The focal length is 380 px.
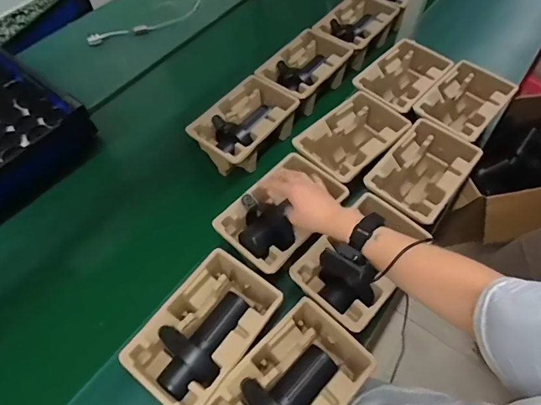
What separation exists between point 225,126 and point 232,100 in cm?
7.2

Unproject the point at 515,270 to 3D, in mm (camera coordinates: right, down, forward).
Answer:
(758, 210, 1164)

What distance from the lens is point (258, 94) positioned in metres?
0.85

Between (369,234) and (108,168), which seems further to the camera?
(108,168)

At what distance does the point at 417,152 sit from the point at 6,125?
0.94m

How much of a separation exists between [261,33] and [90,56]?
1.838ft

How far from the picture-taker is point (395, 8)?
979 millimetres

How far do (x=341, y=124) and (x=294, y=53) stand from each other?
256 mm

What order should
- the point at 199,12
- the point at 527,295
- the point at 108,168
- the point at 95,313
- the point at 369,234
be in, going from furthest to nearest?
the point at 199,12 → the point at 108,168 → the point at 95,313 → the point at 369,234 → the point at 527,295

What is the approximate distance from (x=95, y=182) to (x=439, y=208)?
0.75 metres

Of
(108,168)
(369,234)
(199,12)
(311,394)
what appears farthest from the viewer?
(199,12)

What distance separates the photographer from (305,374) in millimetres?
568

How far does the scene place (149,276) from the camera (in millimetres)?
900

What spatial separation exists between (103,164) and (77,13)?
0.71 meters

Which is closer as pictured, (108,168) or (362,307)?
(362,307)

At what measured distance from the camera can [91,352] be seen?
30.47 inches

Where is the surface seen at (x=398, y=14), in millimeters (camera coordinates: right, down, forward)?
(342, -504, 1009)

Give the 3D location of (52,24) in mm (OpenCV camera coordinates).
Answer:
(-716, -584, 1236)

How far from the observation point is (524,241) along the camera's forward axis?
113.3 cm

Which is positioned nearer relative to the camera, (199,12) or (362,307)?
(362,307)

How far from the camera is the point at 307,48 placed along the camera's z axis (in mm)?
942

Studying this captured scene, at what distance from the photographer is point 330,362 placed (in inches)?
22.72

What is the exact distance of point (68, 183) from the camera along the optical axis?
859 millimetres
